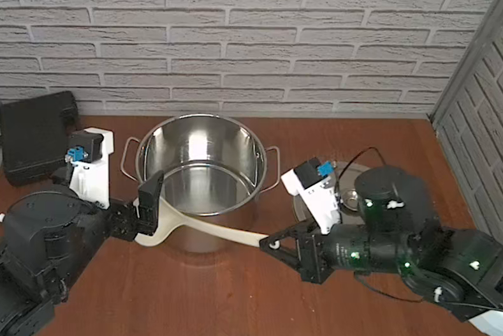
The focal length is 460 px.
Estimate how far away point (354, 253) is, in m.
0.545
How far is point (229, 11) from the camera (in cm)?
103.9
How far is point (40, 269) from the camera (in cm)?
45.9
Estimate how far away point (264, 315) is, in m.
0.902
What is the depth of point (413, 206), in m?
0.468
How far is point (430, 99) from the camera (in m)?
1.233
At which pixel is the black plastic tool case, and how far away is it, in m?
(30, 123), 1.134 m
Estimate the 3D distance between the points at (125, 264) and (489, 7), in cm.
96.9
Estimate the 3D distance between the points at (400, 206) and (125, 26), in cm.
79.3
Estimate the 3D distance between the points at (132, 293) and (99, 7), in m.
0.621
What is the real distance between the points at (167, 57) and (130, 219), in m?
0.666
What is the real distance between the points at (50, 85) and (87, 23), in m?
0.228
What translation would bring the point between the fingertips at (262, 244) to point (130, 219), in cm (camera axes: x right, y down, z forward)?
-17.2, -4.7, -9.3
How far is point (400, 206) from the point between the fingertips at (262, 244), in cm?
22.0
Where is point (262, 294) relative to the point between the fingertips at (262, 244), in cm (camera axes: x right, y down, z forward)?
3.9, 14.9, 26.7
